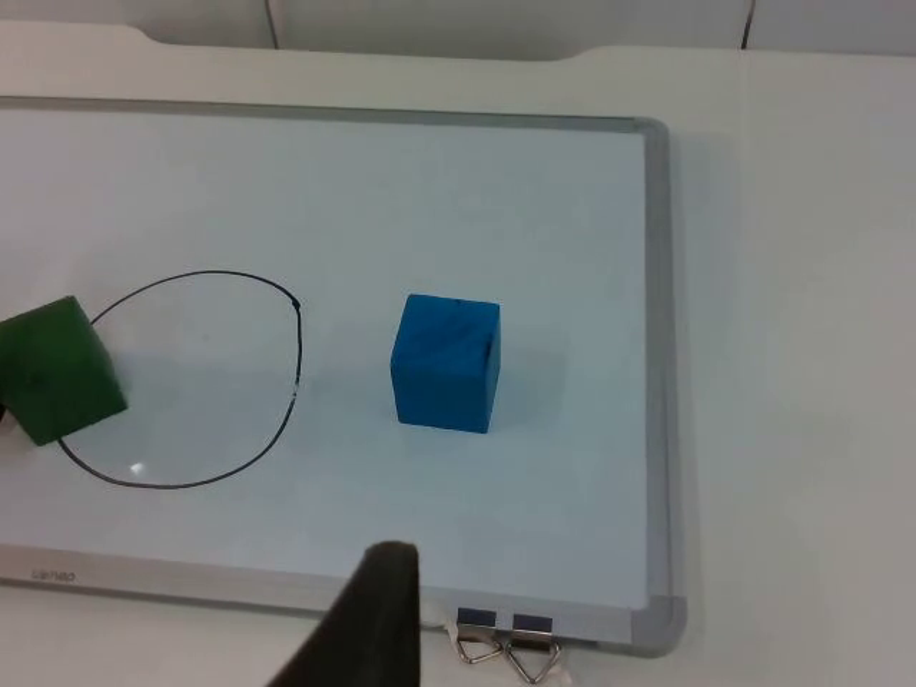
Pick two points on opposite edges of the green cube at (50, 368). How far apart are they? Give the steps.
Real size ≈ 6.6 cm
Opposite edges: (28, 313), (75, 431)
Size in pixels = √((75 - 28)² + (431 - 313)²) = 127 px
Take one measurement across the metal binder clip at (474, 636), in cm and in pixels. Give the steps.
Real size ≈ 1.7 cm
Opposite edges: (457, 636), (494, 636)
Size in pixels = 494 - 457 = 37 px
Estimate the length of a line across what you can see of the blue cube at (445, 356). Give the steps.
Real size ≈ 6.9 cm
Opposite edges: (437, 427), (453, 299)
Size in pixels = √((453 - 437)² + (427 - 299)²) = 129 px
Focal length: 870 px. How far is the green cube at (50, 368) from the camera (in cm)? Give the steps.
Depth = focal length × real size / size in pixels = 870 × 6.6 / 127 = 45.2 cm
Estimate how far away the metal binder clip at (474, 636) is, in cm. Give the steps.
Depth = focal length × real size / size in pixels = 870 × 1.7 / 37 = 40.0 cm
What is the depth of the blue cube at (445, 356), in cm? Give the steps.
Depth = focal length × real size / size in pixels = 870 × 6.9 / 129 = 46.5 cm
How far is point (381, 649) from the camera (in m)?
0.089
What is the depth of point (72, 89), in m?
0.704
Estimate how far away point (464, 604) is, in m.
0.402
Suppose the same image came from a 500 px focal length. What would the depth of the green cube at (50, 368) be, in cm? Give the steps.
Depth = focal length × real size / size in pixels = 500 × 6.6 / 127 = 26.0 cm
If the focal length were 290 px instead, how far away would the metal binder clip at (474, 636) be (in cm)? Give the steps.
Depth = focal length × real size / size in pixels = 290 × 1.7 / 37 = 13.3 cm
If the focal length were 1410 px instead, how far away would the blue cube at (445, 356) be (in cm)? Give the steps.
Depth = focal length × real size / size in pixels = 1410 × 6.9 / 129 = 75.4 cm
